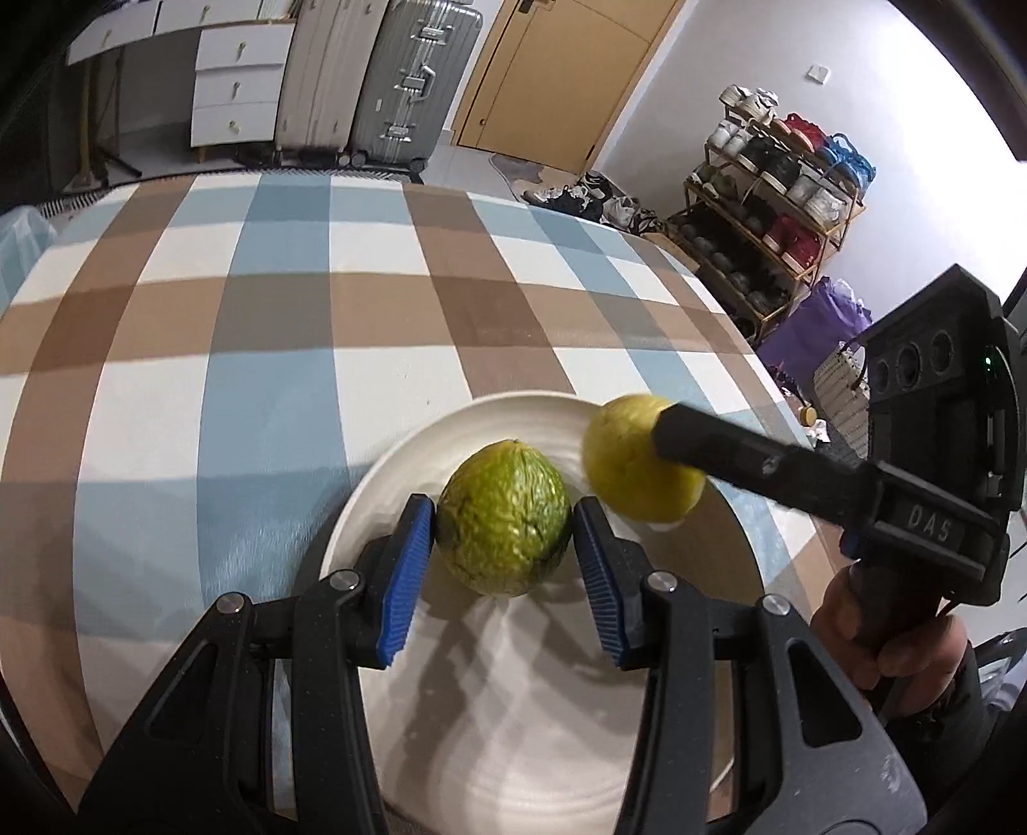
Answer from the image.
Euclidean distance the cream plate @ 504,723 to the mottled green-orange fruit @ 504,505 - 3.8 inches
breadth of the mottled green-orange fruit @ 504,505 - 1.6 inches
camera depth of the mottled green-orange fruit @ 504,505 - 4.4 inches
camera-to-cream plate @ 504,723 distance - 4.6 inches
